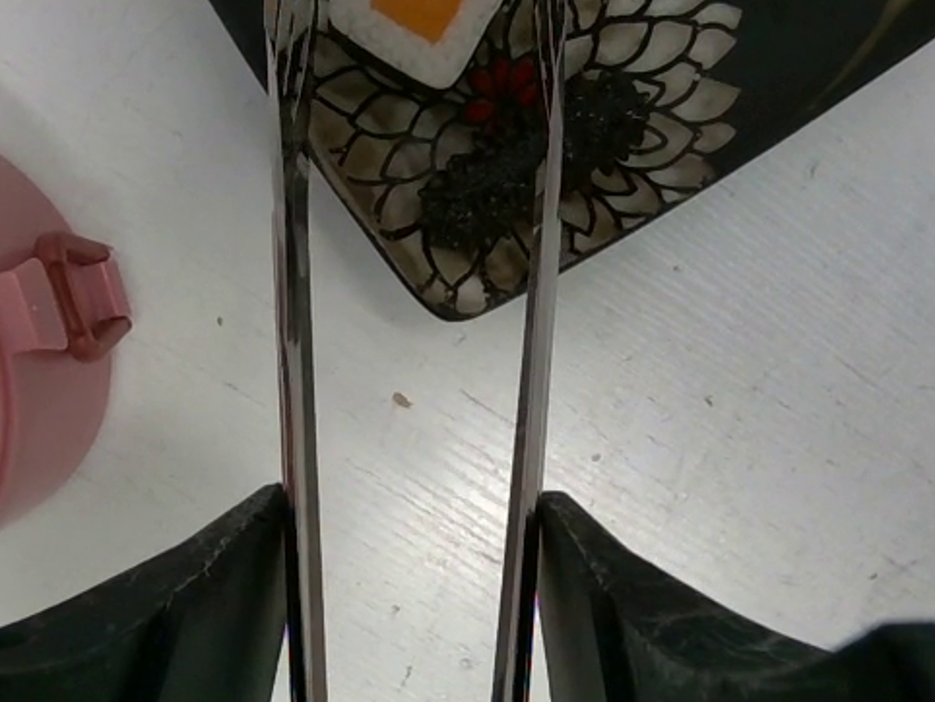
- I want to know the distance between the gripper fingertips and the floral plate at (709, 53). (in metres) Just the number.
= 0.169
